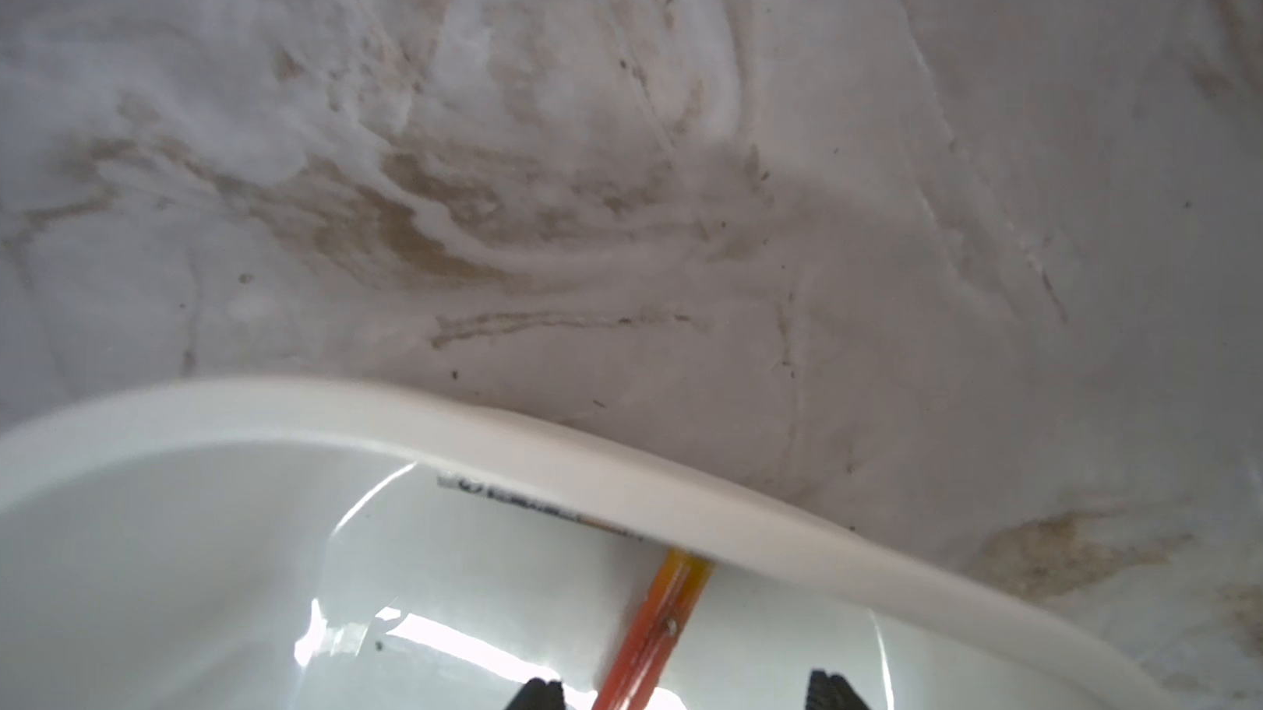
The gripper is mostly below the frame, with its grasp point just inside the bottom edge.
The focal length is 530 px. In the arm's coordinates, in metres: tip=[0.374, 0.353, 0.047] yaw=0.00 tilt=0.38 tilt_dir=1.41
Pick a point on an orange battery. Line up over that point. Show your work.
Orange battery: pixel (686, 571)
Going straight down, the gripper lands at: (684, 638)
Gap right in the picture: about 0.000 m
Gap up in the picture: about 0.015 m
Picture right, in the arm's axes = (cos(yaw), sin(yaw)) = (cos(0.00), sin(0.00)) = (1.000, 0.000)
Picture up, in the arm's axes = (-sin(yaw), cos(yaw)) = (0.000, 1.000)
Move = gap right * picture right + gap up * picture up = 0.000 * (1.000, 0.000) + 0.015 * (0.000, 1.000) = (0.000, 0.015) m
New position = tip + move = (0.374, 0.353) + (0.000, 0.015) = (0.374, 0.368) m
Distance to move = sqrt(0.000^2 + 0.015^2) = 0.015 m
Lined up already (within 0.02 m)? 0.015 < 0.02, so yes
